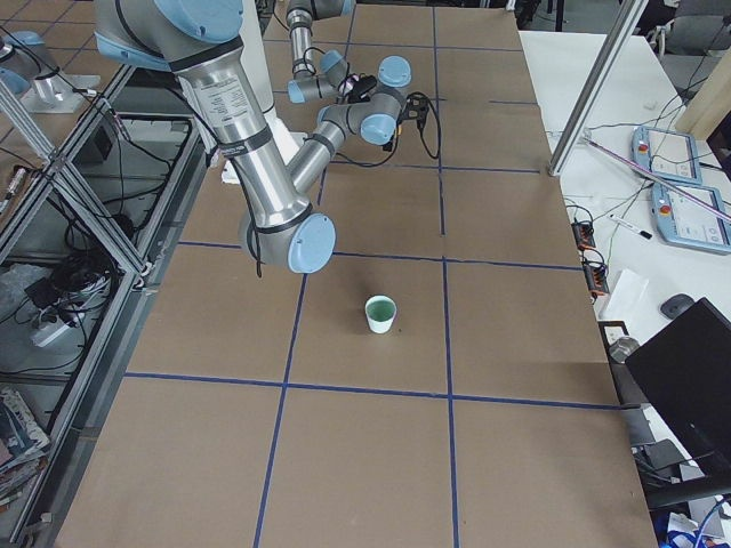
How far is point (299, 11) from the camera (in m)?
1.513
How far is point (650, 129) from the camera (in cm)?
172.1
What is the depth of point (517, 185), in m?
1.418
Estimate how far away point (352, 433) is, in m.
0.958
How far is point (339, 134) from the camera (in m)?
1.038
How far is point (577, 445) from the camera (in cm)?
94.3
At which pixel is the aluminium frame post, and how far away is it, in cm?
(628, 19), 101.4 cm
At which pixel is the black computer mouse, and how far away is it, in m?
(676, 304), 1.223 m
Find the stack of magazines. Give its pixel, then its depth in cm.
(24, 444), 152.3 cm
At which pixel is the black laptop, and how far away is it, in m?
(684, 373), 0.830 m
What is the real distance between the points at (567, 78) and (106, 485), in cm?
228.5
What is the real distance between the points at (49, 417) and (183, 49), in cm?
174.6
